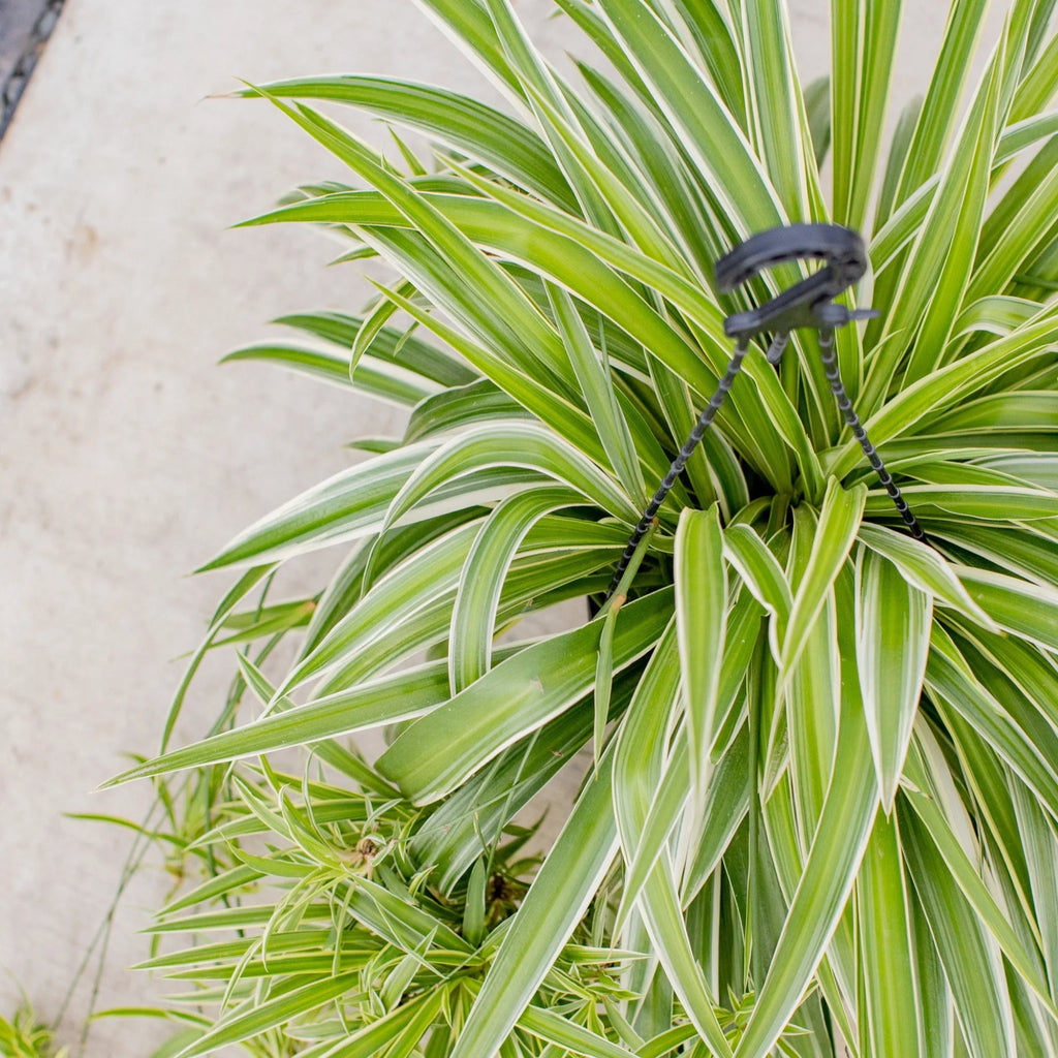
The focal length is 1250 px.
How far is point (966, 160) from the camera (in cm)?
57.2
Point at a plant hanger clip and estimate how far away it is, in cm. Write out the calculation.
Position in the image: (781, 322)
Opposite edges: (610, 596), (832, 224)
Size in pixels = √((832 − 610)² + (596 − 224)²) = 433 px
Real size ≈ 15.0 cm
Depth = focal length × real size / size in pixels = 1250 × 15.0 / 433 = 43.3 cm
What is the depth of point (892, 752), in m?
0.522
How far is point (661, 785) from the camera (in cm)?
56.3
